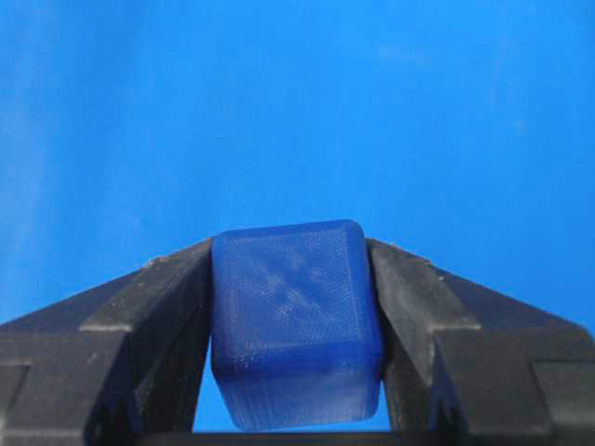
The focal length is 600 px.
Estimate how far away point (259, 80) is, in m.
0.303
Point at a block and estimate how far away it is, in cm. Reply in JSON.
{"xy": [295, 321], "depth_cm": 13.0}
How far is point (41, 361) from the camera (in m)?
0.079
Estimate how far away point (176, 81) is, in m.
0.297
